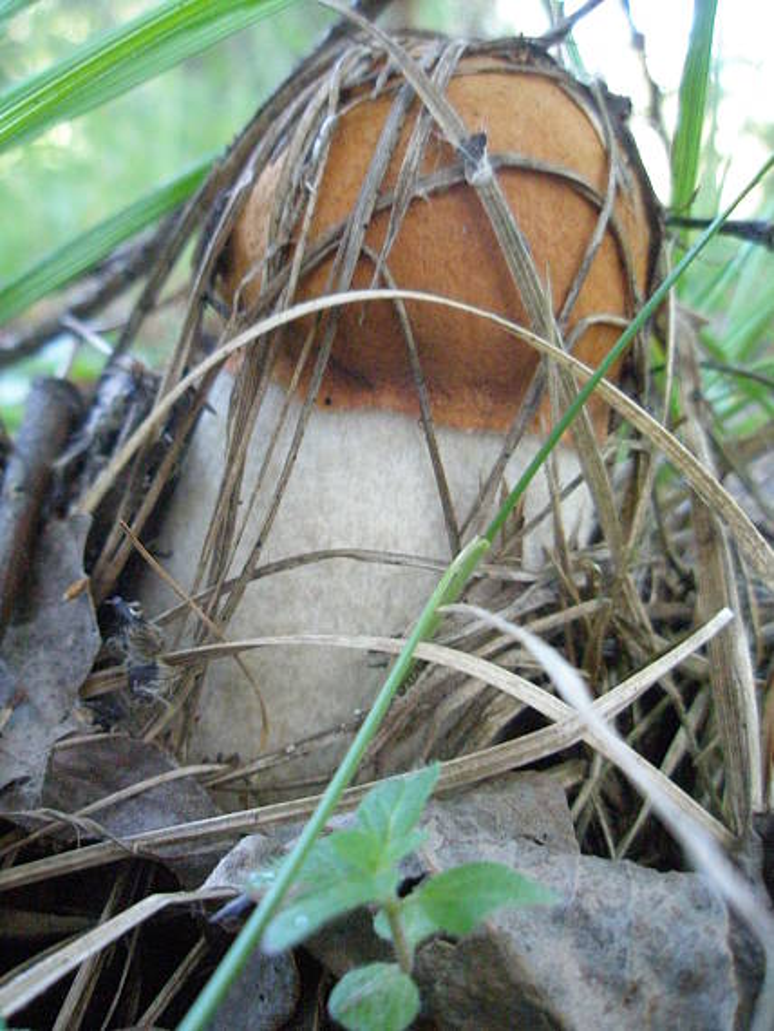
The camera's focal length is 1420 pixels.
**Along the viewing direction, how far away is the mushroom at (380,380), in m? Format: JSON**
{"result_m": 0.198}

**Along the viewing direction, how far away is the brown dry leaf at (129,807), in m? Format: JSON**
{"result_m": 0.179}

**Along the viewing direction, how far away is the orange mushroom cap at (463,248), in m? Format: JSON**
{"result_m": 0.192}

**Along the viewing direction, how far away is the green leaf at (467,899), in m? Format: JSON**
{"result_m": 0.134}

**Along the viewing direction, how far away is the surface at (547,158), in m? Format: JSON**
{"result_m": 0.195}

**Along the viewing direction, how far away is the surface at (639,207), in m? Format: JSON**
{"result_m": 0.209}

